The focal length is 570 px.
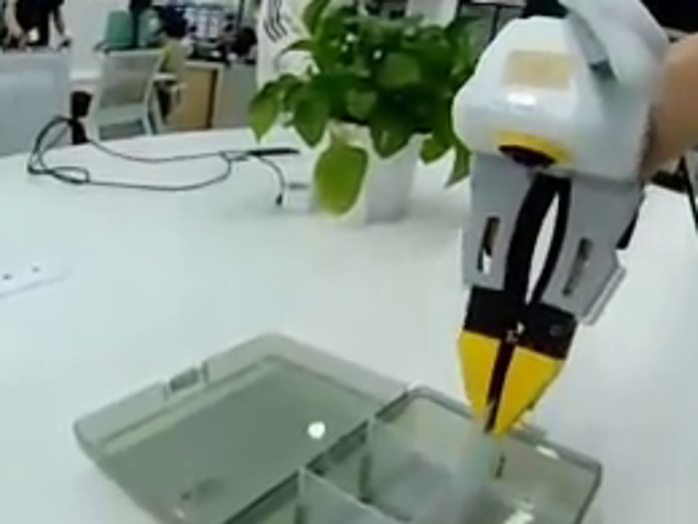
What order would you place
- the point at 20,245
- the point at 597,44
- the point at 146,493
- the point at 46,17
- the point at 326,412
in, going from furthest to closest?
the point at 46,17
the point at 20,245
the point at 326,412
the point at 146,493
the point at 597,44

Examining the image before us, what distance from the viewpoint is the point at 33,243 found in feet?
1.88

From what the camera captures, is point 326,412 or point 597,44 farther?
point 326,412

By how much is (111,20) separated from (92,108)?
3.289 feet

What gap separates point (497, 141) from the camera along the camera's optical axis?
201 millimetres

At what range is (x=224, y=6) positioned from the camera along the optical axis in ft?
16.85

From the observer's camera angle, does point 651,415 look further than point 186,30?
No

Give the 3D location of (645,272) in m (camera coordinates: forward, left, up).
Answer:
(0.726, -0.419, -0.011)

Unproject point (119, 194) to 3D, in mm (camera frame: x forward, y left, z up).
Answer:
(761, 332, 98)

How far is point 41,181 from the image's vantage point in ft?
2.62

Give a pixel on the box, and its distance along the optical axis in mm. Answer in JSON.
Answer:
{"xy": [194, 433], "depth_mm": 287}

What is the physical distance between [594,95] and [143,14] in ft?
12.51

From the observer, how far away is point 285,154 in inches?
43.53

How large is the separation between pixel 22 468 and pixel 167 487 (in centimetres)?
10.7

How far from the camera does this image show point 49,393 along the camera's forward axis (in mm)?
337

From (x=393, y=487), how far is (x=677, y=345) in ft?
1.25

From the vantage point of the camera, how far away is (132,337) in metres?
0.42

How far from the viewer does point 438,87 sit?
2.217 ft
